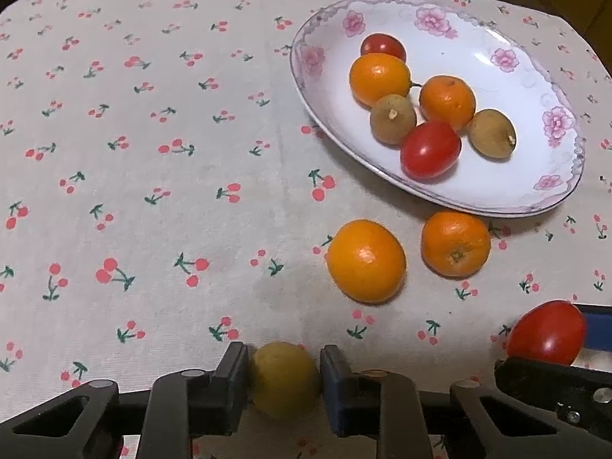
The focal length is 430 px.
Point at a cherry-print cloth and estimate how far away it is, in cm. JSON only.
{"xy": [73, 169], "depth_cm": 20.5}
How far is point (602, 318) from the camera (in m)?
0.14
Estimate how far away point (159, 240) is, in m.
0.19
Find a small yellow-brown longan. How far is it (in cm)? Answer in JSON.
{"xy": [284, 378], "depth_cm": 14.1}
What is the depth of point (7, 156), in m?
0.20
